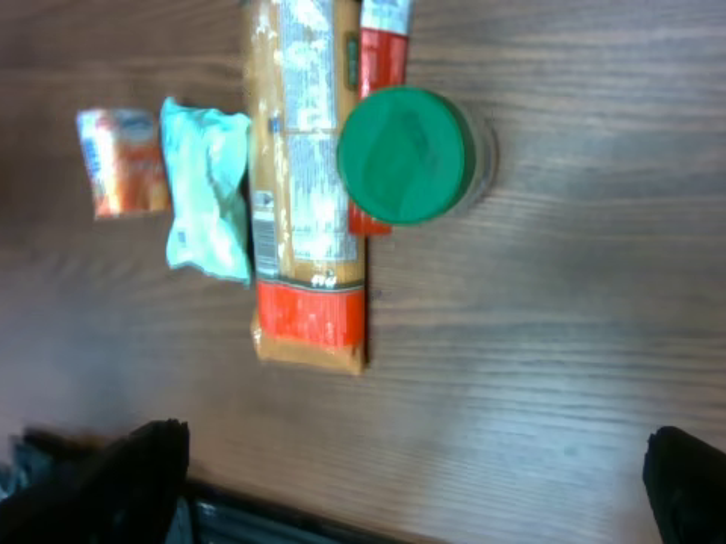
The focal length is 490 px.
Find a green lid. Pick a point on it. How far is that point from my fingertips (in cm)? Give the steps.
Where the fingertips would meet: pixel (413, 449), depth ≈ 9.5 cm
Green lid: pixel (407, 150), depth ≈ 23.1 cm
Ahead = object depth - fingertip depth = 23.1 - 9.5 = 13.6 cm
Right of the fingertips ≈ -0.3 cm
Down from the fingertips ≈ -9.1 cm
Total distance = √(ahead² + right² + down²) = √(13.6² + (-0.3)² + (-9.1)²) = 16.4 cm
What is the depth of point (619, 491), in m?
0.317
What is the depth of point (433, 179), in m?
0.229
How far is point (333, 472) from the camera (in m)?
0.396
